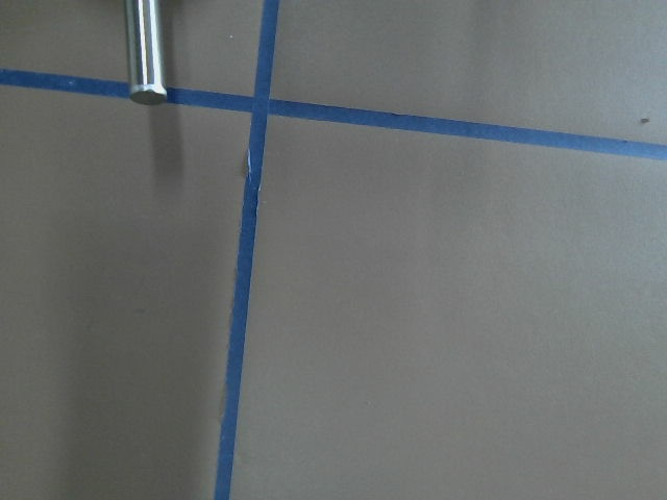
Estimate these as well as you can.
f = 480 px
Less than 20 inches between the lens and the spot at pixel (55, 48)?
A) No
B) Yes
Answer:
B
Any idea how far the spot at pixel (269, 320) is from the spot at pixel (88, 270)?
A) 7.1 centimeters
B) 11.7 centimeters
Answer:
B
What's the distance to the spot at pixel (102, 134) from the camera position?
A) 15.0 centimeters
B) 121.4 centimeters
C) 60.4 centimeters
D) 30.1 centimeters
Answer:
D
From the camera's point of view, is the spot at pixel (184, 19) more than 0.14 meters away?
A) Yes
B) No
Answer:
A
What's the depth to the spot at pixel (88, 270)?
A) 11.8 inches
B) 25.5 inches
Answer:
A
